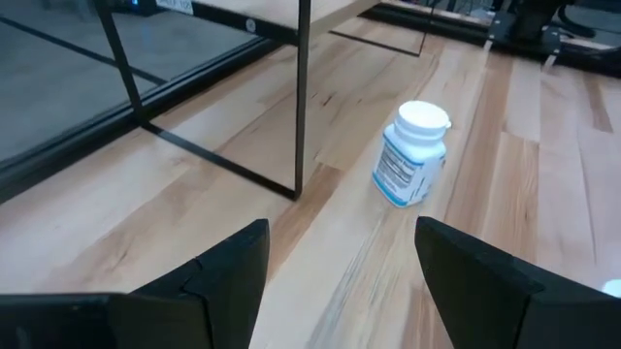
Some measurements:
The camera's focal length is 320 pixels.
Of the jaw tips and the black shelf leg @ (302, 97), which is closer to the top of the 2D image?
The black shelf leg @ (302, 97).
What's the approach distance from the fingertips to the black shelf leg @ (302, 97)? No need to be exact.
Roughly 0.13 meters.
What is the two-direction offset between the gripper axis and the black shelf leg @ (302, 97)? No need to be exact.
0.02 meters to the left, 0.03 meters up.
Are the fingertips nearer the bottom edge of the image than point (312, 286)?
No.
